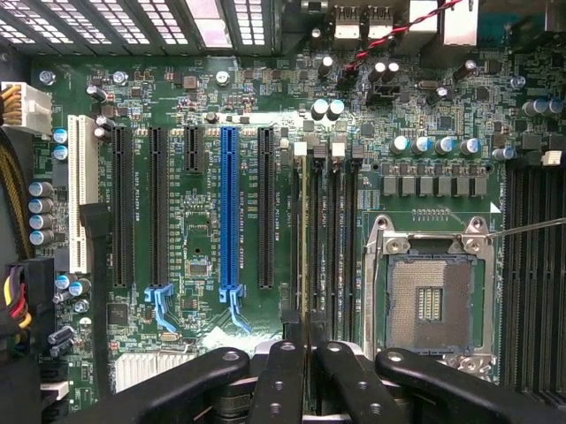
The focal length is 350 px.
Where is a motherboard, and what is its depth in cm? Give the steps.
Position in the image: (266, 190)
Opposite edges: (37, 234), (502, 221)
Size in the image = √((502 - 37)² + (234 - 221)²) = 465 px
Actual size ≈ 26.6 cm
Depth = focal length × actual size / size in the image = 350 × 26.6 / 465 = 20.0 cm
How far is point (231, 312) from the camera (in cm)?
18.8
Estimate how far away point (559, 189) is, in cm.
19.9
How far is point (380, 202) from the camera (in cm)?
20.1
